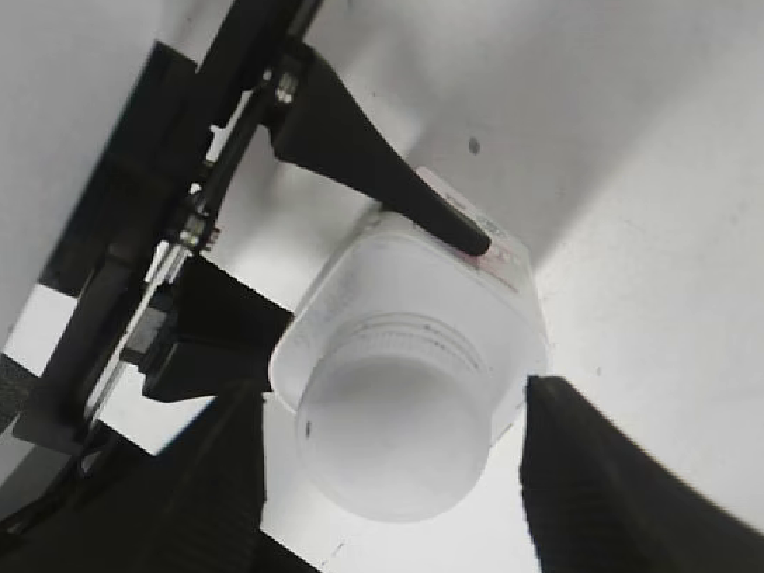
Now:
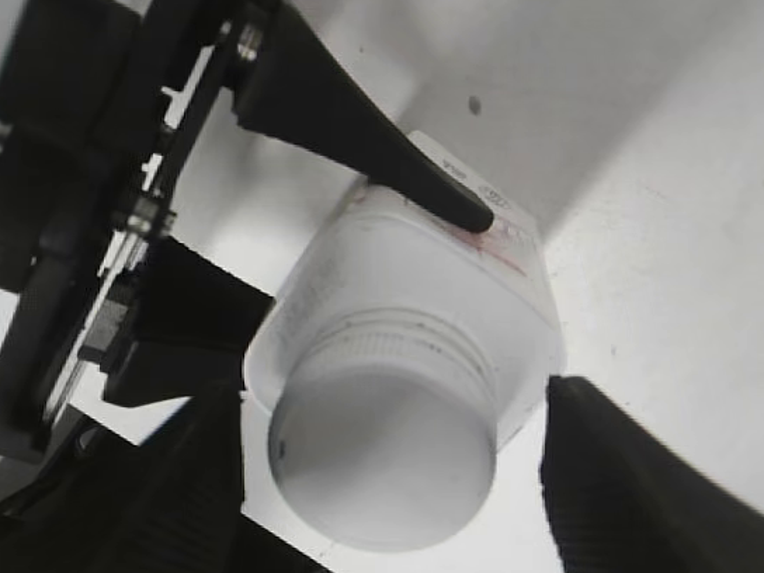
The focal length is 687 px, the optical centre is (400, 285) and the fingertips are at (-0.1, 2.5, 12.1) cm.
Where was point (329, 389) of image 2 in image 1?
[350, 376]
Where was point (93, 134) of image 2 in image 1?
[155, 162]
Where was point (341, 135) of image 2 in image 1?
[362, 165]
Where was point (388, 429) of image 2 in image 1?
[400, 412]
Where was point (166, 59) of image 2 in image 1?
[218, 100]
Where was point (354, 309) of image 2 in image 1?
[370, 314]
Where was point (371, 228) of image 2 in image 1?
[385, 245]
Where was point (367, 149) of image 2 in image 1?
[381, 179]
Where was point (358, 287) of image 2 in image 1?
[374, 295]
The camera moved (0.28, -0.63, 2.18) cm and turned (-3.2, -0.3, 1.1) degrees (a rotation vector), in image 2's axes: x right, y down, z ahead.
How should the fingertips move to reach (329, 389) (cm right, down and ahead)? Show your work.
Same point in image 1: (350, 376)
Lens distortion: small
With the camera's turn undone = (350, 376) rotated by (3.2, 0.3, -1.1) degrees = (355, 338)
Disparity in y = 338 − 389 = -51 px
Pixels from centre = 338 − 285 = 53 px
Depth = (focal length × move down − pixels from centre × move ahead) ÷ disparity = (687 × (-0.63) − 53 × 2.18) ÷ (-51) = (-432.81 − 115.54) ÷ (-51) = -548.35 ÷ (-51) = 10.8 cm
Right of the camera = (x − centre x) × depth ÷ focal length = (329 − 400) × 10.8 ÷ 687 = -1.1 cm
Down from the camera = (y − centre y) × depth ÷ focal length = (389 − 285) × 10.8 ÷ 687 = 1.6 cm
From the fingertips = (right, down, depth) − fingertips = (-1.1, 1.6, 10.8) − (-0.1, 2.5, 12.1) = (-1.0, -0.9, -1.3) cm
If I closed now, would that point be between the fingertips? maybe
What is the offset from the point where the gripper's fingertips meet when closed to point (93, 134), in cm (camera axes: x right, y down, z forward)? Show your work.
Same point in image 1: (155, 162)
Lens distortion: small
With the camera's turn undone = (155, 162) rotated by (3.2, 0.3, -1.1) degrees = (154, 127)
Disparity in x = 154 − 93 = 61 px
Pixels from centre = 154 − 400 = -246 px
Depth = (focal length × move right − pixels from centre × move ahead) ÷ disparity = (687 × 0.28 − (-246) × 2.18) ÷ 61 = (192.36 − (-536.28)) ÷ 61 = 728.64 ÷ 61 = 11.9 cm
Right of the camera = (x − centre x) × depth ÷ focal length = (93 − 400) × 11.9 ÷ 687 = -5.3 cm
Down from the camera = (y − centre y) × depth ÷ focal length = (134 − 285) × 11.9 ÷ 687 = -2.6 cm
From the fingertips = (right, down, depth) − fingertips = (-5.3, -2.6, 11.9) − (-0.1, 2.5, 12.1) = (-5.2, -5.1, -0.2) cm
If I closed now, would that point be between the fingertips? no
